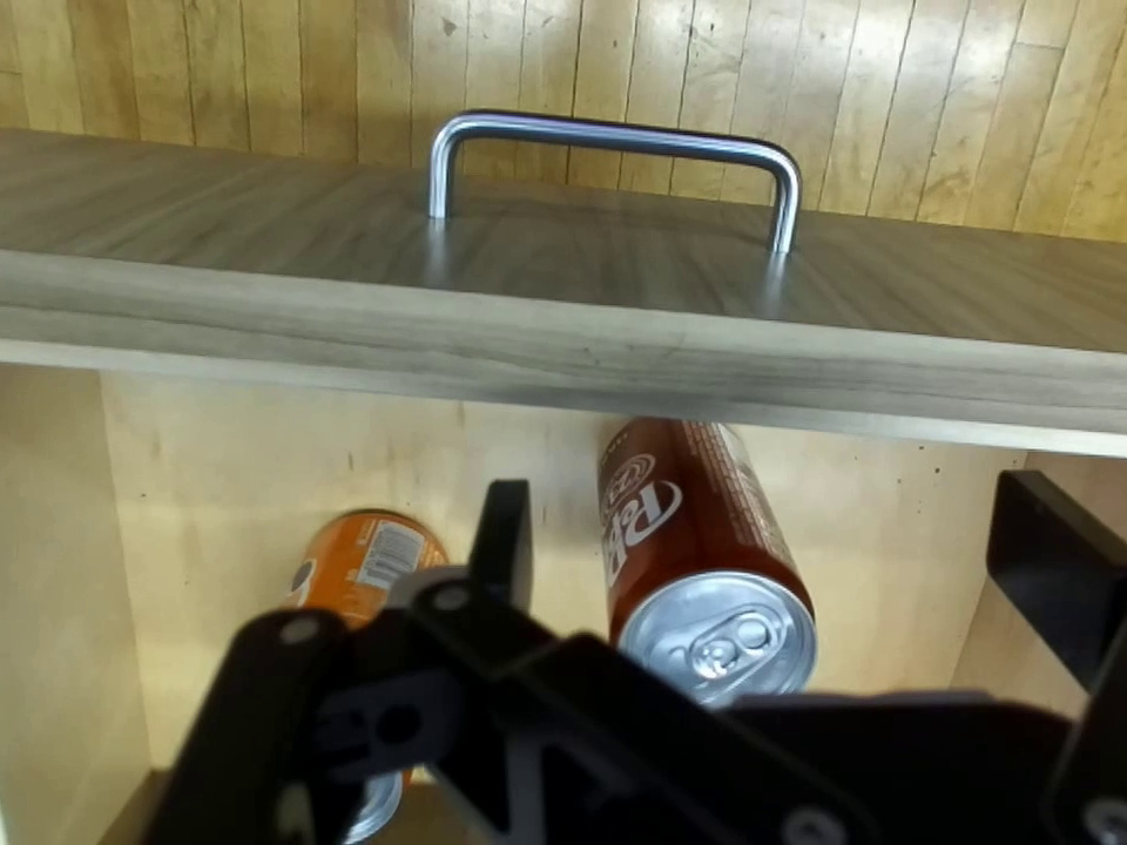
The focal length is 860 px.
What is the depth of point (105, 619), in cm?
33.5
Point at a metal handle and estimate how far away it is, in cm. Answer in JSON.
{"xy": [476, 124], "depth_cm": 23.7}
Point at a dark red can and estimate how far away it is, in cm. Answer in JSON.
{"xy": [710, 602], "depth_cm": 22.5}
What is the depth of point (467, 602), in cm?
11.6
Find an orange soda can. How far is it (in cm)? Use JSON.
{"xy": [371, 547], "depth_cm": 30.9}
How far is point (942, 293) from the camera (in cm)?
23.2
